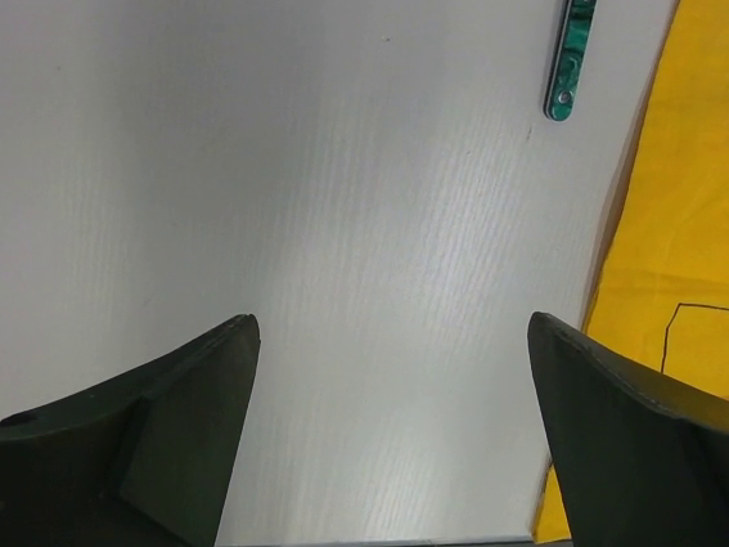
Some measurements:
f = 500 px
Input: What's the range from the camera to the spot at x=538, y=162? Measure in inches. No need to be exact.
Output: 10
Input: What's the range from the camera to the spot at x=625, y=151? Measure in inches. No need to be exact.
Output: 10
Input: What's the range from the camera to the spot at x=75, y=407? Measure in inches. No need to be exact.
Output: 3
Input: What's the range from the camera to the spot at x=228, y=505? Measure in inches. No need to be exact.
Output: 12
Input: What's the range from the camera to the spot at x=655, y=72? Measure in inches. No need to be exact.
Output: 10
Input: What's the range from the camera to the spot at x=89, y=187? Measure in inches. No need to be exact.
Output: 9
